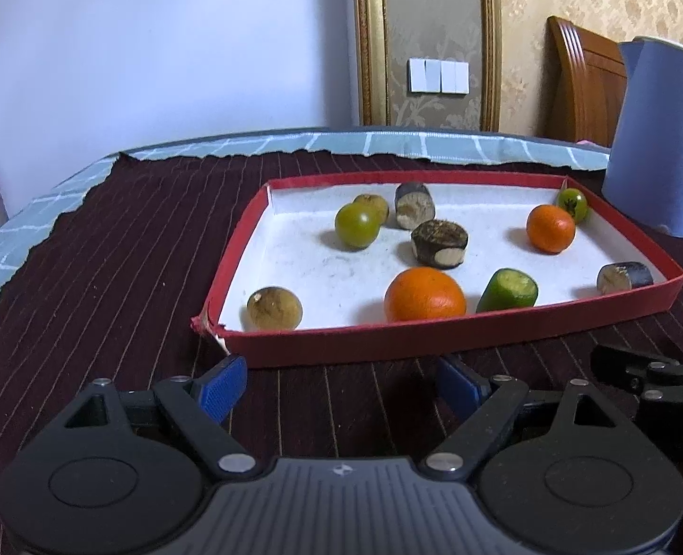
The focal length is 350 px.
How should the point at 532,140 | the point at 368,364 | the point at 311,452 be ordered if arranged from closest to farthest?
1. the point at 311,452
2. the point at 368,364
3. the point at 532,140

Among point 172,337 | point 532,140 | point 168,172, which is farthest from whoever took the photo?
point 532,140

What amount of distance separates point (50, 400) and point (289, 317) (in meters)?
0.159

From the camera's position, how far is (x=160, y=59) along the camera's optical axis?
725mm

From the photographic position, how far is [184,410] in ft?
0.254

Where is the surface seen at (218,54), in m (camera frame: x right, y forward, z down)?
(-0.322, 0.751, -0.580)

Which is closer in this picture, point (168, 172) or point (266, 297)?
point (266, 297)

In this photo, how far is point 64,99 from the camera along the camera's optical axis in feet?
2.310

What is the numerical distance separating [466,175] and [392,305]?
19.8cm

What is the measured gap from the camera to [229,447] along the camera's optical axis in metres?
0.065

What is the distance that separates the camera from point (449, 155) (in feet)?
1.556

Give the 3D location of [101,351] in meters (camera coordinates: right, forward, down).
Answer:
(-0.153, 0.185, 0.047)

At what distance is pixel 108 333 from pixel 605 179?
0.547 meters

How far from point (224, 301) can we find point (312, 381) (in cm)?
6.5

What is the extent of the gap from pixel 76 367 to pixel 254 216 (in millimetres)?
171

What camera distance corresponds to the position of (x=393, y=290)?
0.574 feet

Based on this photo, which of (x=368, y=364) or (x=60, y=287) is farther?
(x=60, y=287)

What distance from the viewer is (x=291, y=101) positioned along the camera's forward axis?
0.857m

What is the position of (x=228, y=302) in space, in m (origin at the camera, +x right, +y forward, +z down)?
(-0.063, 0.190, 0.014)

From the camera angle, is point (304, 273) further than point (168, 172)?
No

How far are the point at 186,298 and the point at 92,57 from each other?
3.191 feet

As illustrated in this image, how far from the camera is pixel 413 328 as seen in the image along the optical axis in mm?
156

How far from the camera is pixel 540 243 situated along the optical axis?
24.4 centimetres
